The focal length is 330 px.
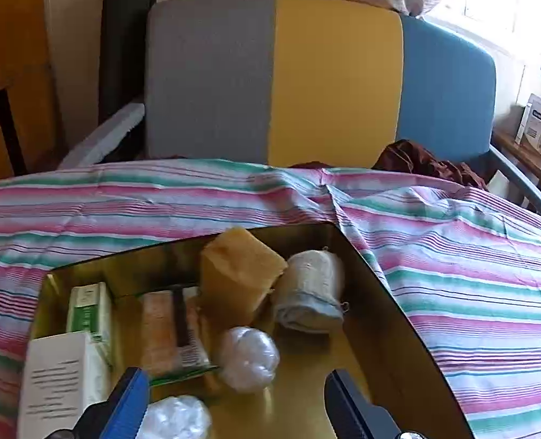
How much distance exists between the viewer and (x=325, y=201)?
1.403 ft

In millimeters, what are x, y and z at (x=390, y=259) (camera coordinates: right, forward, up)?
(142, 368, -42)

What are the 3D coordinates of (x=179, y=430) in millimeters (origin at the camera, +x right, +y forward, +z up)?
(-53, 161, -124)

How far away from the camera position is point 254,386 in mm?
195

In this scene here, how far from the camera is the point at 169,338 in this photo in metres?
0.222

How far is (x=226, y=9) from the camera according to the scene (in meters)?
0.833

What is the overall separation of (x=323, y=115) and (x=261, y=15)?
352 millimetres

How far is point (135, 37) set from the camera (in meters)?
0.901

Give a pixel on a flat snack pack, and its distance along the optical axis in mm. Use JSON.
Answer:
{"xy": [173, 334], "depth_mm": 226}

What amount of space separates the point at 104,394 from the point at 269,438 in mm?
123

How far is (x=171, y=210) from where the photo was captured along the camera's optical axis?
411 mm

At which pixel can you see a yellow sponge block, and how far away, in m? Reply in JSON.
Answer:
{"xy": [238, 272], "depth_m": 0.232}

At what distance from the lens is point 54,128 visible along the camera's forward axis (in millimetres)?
1116

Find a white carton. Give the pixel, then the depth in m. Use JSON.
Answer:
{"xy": [56, 387], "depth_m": 0.152}

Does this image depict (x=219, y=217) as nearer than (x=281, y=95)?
Yes

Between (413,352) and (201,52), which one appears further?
(201,52)

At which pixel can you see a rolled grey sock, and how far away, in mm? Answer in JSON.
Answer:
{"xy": [310, 291], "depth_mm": 255}

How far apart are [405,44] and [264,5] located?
42.4cm

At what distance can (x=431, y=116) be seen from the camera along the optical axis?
0.918m

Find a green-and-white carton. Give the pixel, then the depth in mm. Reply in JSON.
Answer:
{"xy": [90, 310], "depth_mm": 234}

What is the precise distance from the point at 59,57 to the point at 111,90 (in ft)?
1.381

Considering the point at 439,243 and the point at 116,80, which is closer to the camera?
the point at 439,243

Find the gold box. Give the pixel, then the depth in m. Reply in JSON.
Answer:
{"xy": [409, 334], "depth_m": 0.218}
